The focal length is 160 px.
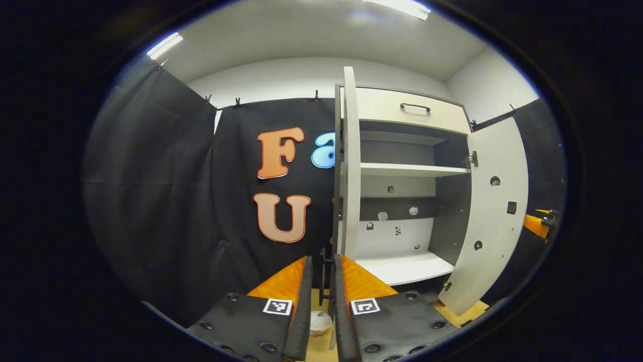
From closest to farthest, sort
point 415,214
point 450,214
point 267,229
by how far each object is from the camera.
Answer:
point 450,214
point 415,214
point 267,229

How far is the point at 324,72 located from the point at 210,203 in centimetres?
145.5

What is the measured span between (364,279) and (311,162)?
2.632 ft

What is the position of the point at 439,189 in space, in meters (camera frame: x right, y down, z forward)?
(0.541, 0.029, 0.578)

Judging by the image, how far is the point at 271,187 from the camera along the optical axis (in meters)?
0.869

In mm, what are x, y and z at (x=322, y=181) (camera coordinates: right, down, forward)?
(17, -14, 863)

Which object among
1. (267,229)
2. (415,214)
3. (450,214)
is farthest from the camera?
(267,229)

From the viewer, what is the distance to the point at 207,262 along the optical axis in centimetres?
73.7

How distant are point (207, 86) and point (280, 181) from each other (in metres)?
1.648

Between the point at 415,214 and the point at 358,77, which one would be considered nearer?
the point at 415,214

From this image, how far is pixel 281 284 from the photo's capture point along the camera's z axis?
9.7cm

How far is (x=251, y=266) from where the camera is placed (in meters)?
0.854

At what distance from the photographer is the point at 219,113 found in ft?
3.098

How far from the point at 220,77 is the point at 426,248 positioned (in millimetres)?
2459

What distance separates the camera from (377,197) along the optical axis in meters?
0.644

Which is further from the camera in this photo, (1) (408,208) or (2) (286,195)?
(2) (286,195)

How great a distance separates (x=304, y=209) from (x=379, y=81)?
51.21 inches

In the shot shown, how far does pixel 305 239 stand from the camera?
2.802 ft

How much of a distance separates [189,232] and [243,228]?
14.35 inches

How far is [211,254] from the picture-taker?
2.610ft

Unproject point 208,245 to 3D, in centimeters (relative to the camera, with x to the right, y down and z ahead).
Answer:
(-73.0, 45.7, 79.5)

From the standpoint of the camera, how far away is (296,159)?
873mm

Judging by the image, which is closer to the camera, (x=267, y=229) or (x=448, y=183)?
(x=448, y=183)
